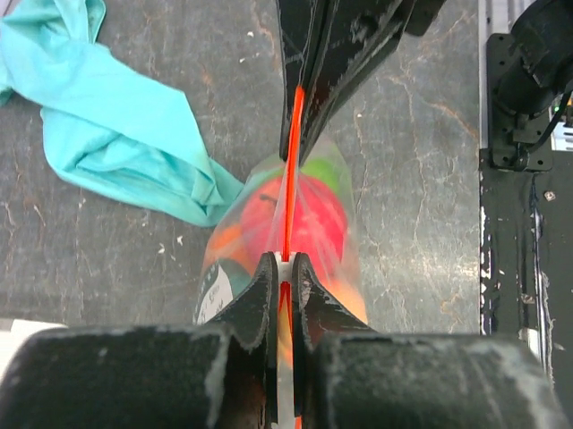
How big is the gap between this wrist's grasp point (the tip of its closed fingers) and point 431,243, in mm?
302

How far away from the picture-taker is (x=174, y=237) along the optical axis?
423 mm

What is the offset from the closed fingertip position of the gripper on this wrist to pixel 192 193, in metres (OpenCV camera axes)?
(-0.116, -0.043, 0.263)

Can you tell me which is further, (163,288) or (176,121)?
(176,121)

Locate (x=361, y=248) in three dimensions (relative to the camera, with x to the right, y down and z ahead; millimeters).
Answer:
(80, 41, 406)

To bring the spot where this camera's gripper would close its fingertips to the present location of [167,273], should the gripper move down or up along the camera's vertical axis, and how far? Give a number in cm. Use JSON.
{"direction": "down", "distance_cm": 5.1}

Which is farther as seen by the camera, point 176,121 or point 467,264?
point 176,121

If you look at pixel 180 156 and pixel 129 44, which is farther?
pixel 129 44

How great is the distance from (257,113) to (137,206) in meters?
0.20

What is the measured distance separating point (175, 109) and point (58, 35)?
222 millimetres

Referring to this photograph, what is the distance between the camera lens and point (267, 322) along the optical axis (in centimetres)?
8.3

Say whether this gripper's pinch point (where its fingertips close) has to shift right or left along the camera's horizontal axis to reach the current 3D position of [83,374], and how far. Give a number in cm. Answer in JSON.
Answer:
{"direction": "left", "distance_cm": 1.6}

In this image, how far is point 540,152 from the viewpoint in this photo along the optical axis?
41.8 cm

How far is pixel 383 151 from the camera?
17.32 inches

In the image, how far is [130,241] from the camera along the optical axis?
42.4 cm

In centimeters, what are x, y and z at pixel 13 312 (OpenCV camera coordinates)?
(-32.8, 11.6, 40.7)

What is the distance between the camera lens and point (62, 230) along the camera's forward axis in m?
0.43

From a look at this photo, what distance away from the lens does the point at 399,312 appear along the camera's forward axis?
0.38 m

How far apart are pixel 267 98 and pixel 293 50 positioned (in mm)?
356

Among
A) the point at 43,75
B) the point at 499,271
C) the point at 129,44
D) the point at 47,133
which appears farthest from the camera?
the point at 129,44

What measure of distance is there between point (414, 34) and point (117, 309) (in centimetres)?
40.3

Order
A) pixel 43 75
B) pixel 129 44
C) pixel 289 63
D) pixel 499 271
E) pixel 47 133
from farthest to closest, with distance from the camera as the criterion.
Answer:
pixel 129 44, pixel 43 75, pixel 47 133, pixel 499 271, pixel 289 63

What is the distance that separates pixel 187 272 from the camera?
41.0 centimetres

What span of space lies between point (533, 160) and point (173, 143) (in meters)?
0.43

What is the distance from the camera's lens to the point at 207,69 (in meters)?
0.49

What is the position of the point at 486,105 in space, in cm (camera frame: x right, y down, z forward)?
(25.3, -14.1, 45.0)

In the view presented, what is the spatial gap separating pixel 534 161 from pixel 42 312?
610 millimetres
